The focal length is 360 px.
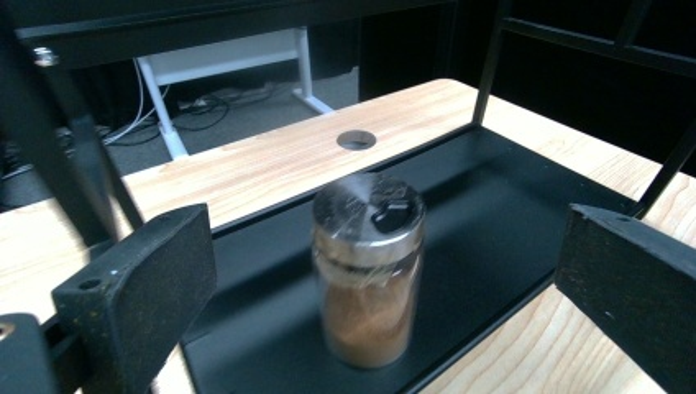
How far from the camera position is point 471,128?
17.76 inches

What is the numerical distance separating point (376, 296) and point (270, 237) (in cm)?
15.3

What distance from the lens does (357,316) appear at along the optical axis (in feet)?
0.59

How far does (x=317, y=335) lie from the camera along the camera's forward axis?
0.23 meters

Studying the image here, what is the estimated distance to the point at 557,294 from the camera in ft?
0.85

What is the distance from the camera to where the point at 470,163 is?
0.39m

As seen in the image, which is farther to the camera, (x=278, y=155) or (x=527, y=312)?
(x=278, y=155)

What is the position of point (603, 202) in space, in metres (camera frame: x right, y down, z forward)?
(0.246, 0.006, 0.337)

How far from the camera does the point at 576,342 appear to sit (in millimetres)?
230

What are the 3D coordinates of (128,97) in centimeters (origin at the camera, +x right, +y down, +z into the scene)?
(-108.7, -49.7, 176.9)

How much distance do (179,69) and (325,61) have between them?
0.85m

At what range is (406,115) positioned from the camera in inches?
19.93

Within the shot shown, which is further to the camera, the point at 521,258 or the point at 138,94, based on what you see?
the point at 138,94

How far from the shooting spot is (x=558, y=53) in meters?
0.76

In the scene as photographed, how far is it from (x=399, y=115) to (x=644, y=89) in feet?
1.61

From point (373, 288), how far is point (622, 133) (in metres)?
0.77

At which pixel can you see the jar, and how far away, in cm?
[368,270], 16.2 cm

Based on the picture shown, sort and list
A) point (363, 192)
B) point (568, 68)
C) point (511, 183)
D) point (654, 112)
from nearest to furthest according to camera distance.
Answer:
point (363, 192)
point (511, 183)
point (654, 112)
point (568, 68)
